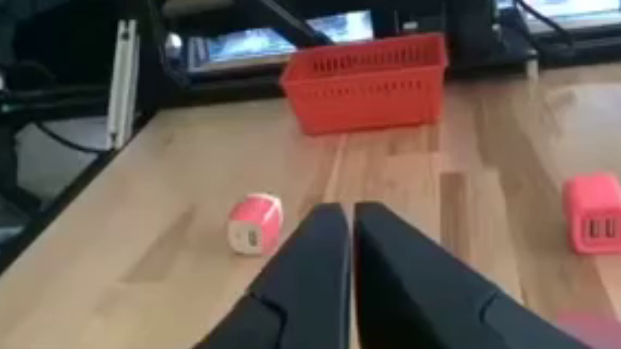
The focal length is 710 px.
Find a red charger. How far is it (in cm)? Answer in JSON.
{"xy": [595, 201], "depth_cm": 41.2}
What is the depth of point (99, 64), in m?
0.986
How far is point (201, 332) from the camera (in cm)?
41.3
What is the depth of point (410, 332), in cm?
7.3
